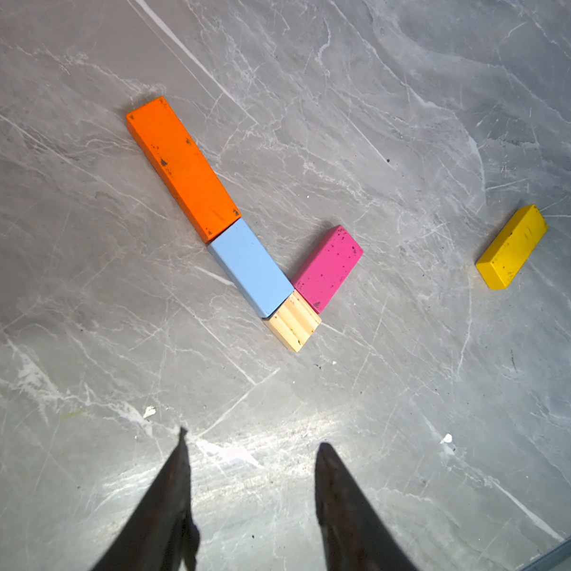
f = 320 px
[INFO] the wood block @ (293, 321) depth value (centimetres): 22.2
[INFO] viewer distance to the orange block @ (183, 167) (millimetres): 207
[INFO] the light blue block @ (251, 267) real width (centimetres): 3.1
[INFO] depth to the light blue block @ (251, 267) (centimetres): 21.5
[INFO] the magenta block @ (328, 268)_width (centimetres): 3.2
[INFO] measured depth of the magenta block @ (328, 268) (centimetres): 23.4
